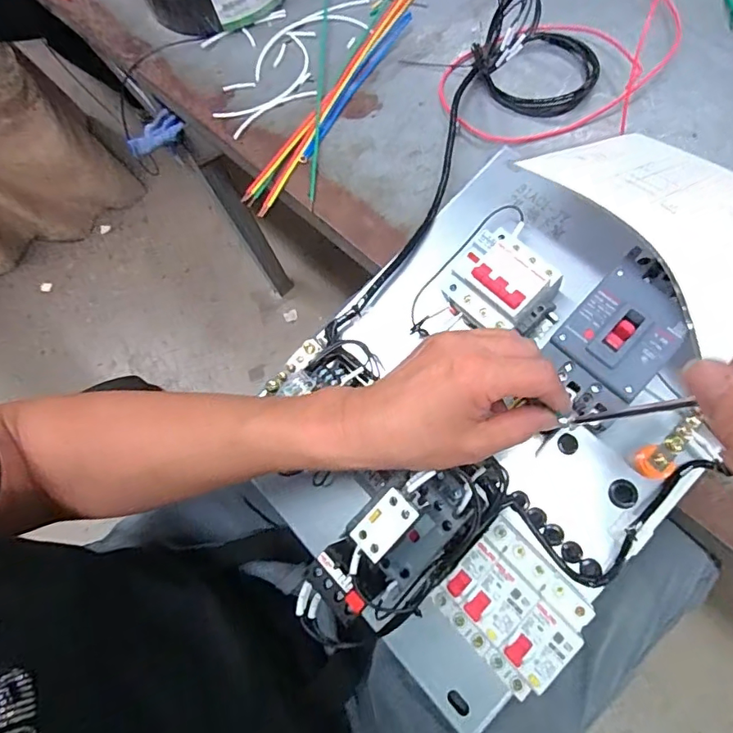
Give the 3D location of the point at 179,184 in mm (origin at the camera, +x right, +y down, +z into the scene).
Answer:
(-503, -508, 1425)

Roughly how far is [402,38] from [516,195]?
0.311 meters

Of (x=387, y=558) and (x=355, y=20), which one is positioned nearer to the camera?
(x=387, y=558)

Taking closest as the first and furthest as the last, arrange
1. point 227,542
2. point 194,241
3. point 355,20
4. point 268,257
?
point 227,542 < point 355,20 < point 268,257 < point 194,241

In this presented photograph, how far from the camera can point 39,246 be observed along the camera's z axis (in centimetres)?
136.1

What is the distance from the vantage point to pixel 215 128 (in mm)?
607

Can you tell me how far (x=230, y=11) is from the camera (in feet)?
2.096

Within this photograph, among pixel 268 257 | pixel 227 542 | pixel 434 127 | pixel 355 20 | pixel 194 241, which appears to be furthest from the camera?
pixel 194 241

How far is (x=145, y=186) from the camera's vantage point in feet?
4.524

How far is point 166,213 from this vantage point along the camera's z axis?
1379 mm

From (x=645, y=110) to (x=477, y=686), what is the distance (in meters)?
0.603

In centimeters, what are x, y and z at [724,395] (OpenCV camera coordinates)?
(13.1, 1.0, 17.4)

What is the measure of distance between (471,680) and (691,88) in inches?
25.88

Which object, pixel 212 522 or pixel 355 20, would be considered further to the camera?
pixel 355 20

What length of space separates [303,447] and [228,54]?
56.1 centimetres

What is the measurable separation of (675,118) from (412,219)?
332 mm

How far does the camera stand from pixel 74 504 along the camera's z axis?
382 mm

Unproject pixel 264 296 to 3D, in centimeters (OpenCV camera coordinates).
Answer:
(-23.5, -17.4, 124.3)

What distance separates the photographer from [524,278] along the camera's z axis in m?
0.389

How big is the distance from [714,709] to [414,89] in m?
1.063

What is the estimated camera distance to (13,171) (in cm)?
113.6

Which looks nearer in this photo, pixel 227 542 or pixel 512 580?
pixel 512 580

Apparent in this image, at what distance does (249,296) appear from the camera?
125.1 centimetres
